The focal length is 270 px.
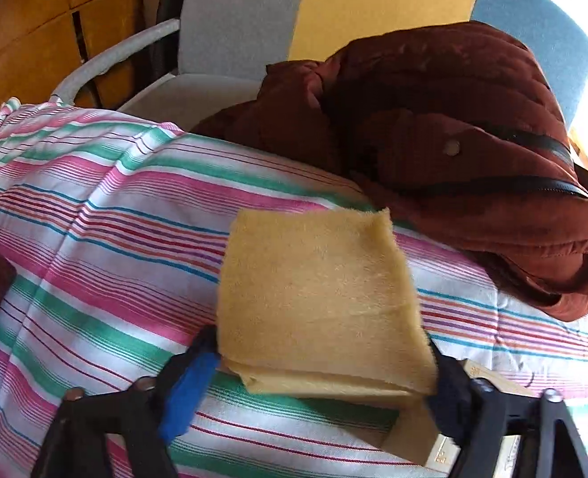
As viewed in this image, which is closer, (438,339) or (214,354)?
(214,354)

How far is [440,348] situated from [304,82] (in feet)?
0.745

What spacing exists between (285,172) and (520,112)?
0.583 ft

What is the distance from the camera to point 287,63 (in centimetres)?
33.3

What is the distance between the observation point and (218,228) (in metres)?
0.167

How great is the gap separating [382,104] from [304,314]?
0.165 meters

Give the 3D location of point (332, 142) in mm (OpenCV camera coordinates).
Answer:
(30, -78, 210)

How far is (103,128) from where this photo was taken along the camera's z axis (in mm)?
218

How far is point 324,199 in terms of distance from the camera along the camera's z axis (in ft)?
0.620

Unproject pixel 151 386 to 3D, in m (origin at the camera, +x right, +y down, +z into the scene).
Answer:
(-0.044, 0.044, 0.067)

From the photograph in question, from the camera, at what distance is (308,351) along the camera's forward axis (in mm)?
80

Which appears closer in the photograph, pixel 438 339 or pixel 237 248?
pixel 237 248

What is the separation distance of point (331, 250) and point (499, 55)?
20.5 cm

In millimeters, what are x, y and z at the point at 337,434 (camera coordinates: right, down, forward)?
(21, 100, 113)

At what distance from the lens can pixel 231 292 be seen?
0.309 feet

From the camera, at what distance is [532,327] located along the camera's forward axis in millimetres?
148

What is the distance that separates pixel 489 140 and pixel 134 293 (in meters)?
0.208

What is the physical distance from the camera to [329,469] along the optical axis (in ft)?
0.337

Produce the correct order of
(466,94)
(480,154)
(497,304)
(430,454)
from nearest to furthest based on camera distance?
1. (430,454)
2. (480,154)
3. (466,94)
4. (497,304)

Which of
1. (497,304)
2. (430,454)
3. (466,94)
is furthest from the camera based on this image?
(497,304)

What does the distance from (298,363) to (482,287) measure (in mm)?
159

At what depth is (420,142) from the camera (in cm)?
14.6

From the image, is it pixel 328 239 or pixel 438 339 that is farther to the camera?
pixel 438 339
